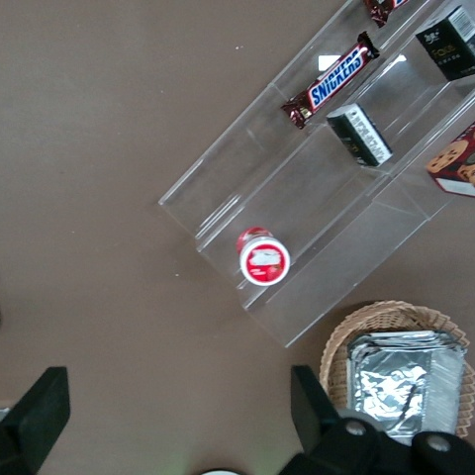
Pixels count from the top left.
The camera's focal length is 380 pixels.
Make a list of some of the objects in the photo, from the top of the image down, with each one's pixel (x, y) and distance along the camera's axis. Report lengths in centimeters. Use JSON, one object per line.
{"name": "chocolate bar", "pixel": [301, 107], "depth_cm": 51.4}
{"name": "small black box", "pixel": [356, 131], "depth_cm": 42.4}
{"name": "red and white container", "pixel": [264, 260], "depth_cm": 42.5}
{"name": "silver foil package", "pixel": [410, 382], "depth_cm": 58.5}

